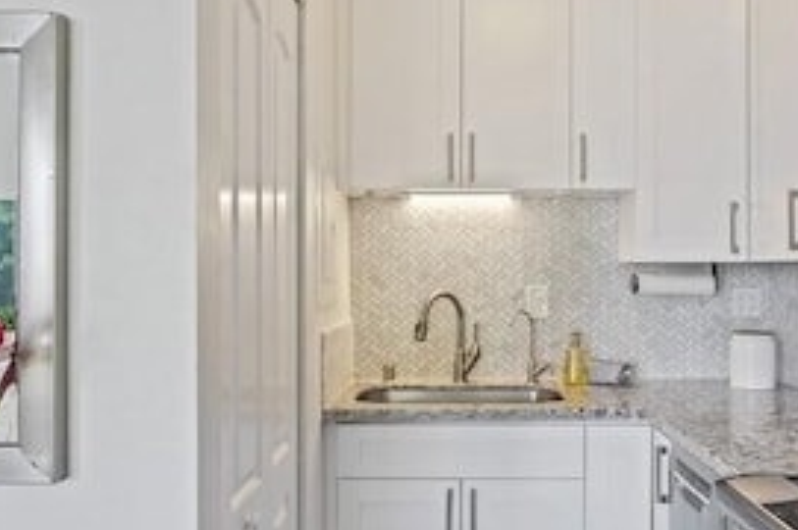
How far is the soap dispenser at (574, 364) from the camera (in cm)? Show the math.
Edges: (575, 330), (575, 391)
Actual size ≈ 21.7 cm
Size in pixels = 391 - 330 = 61 px
Focal length ≈ 1020 px
Distance = focal length · actual size / size in pixels = 1020 · 21.7 / 61 = 362.9 cm
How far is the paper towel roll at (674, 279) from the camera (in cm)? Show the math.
Edges: (628, 281), (719, 281)
Actual size ≈ 33.2 cm
Size in pixels = 719 - 628 = 91 px
Distance = focal length · actual size / size in pixels = 1020 · 33.2 / 91 = 372.1 cm
